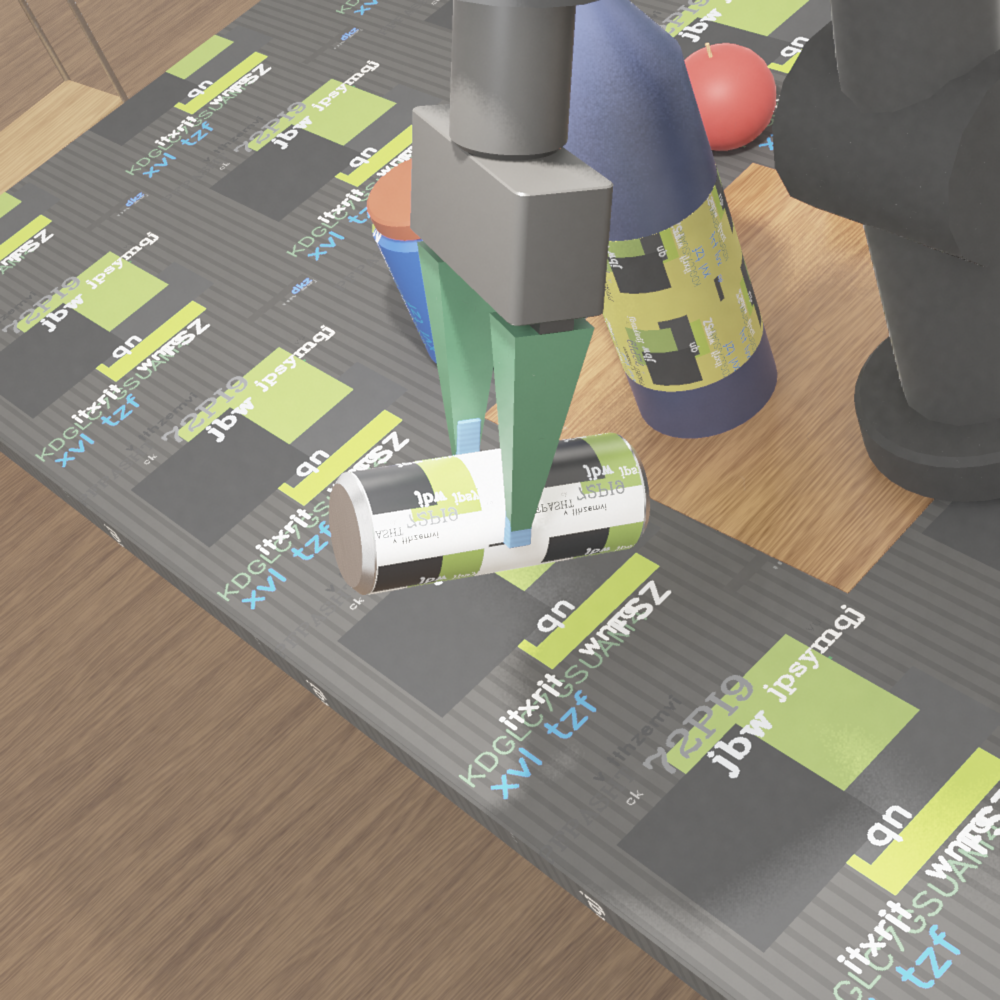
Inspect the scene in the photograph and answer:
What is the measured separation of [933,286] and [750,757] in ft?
0.84

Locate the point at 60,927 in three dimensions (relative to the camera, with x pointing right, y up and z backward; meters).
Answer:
(-0.520, -0.505, -2.186)

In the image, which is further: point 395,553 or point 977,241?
point 977,241

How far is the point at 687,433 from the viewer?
1.11 meters

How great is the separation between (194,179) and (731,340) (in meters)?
0.61

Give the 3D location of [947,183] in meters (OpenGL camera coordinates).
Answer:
(0.205, 0.145, -0.847)

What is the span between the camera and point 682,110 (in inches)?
38.28

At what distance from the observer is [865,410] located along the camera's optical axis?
103.1cm

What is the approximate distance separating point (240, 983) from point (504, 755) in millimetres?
1164

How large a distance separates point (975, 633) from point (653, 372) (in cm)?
24.9

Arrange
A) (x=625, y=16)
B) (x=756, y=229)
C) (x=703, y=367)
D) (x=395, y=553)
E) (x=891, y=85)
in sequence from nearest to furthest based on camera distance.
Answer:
(x=395, y=553) → (x=891, y=85) → (x=625, y=16) → (x=703, y=367) → (x=756, y=229)

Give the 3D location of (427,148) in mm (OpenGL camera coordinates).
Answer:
(-30, 144, -759)

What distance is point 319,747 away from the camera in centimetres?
225.0

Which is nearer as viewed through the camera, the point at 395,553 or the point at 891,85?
the point at 395,553

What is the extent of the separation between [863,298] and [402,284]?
0.29 meters

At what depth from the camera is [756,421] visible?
1.10 m

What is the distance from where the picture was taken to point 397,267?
1168mm

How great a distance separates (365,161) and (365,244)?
0.360 feet

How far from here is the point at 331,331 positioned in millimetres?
1307

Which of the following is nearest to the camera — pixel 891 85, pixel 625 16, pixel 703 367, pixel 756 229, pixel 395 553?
pixel 395 553

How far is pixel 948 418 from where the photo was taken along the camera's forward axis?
3.282 feet

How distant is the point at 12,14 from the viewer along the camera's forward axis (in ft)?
13.15

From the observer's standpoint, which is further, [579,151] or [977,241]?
[579,151]
